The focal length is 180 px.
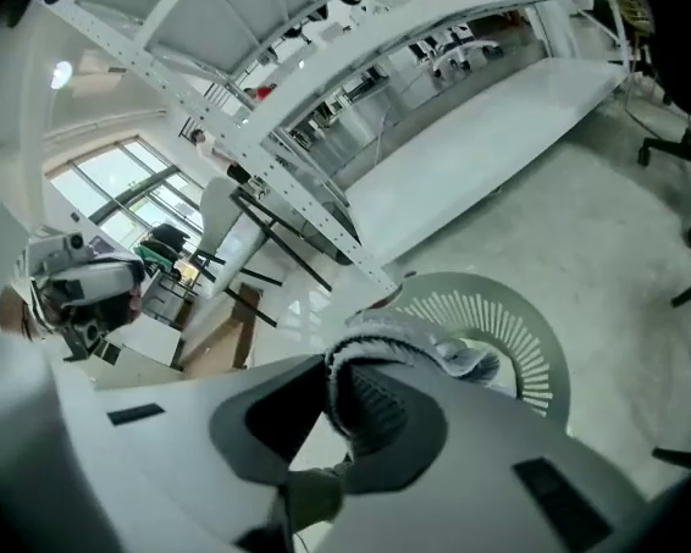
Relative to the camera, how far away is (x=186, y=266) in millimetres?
2701

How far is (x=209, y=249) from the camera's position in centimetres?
86.7

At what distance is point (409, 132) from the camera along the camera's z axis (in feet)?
2.646

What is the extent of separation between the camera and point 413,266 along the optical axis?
2.435 ft

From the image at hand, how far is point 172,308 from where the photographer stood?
2041 mm

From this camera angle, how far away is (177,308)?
211.0 centimetres

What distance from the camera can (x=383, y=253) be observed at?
60.5cm

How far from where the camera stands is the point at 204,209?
0.801 m
